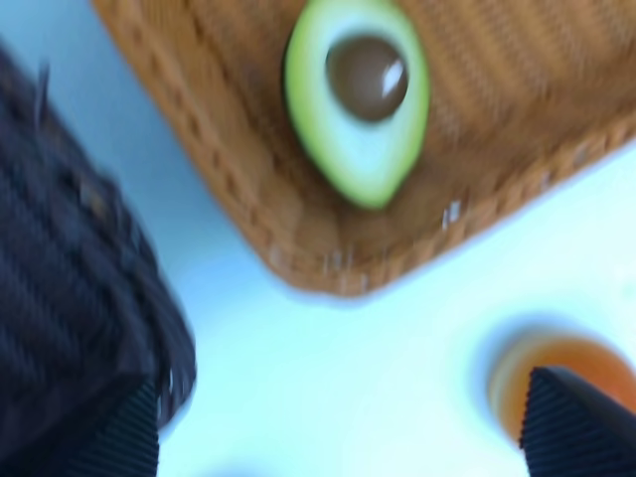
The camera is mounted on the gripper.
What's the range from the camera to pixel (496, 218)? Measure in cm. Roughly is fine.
20 cm.
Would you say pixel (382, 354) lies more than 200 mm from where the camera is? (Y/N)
Y.
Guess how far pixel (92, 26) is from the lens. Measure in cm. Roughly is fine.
25 cm.
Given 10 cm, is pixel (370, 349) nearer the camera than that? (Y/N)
N.
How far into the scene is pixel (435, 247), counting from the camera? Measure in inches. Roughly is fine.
8 in.
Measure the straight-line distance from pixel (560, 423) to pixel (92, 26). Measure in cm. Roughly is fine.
23 cm.
